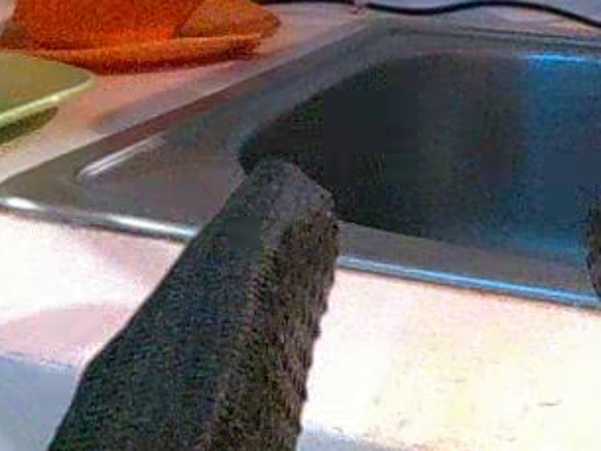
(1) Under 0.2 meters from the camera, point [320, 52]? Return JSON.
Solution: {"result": false}
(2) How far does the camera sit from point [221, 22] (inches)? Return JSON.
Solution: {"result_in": 20.4}
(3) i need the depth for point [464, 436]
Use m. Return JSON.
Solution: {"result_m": 0.158}
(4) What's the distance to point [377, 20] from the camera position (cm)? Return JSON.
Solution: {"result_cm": 61.9}
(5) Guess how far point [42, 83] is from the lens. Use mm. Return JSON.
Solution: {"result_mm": 372}
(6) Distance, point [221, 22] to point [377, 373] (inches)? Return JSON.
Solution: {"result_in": 15.1}
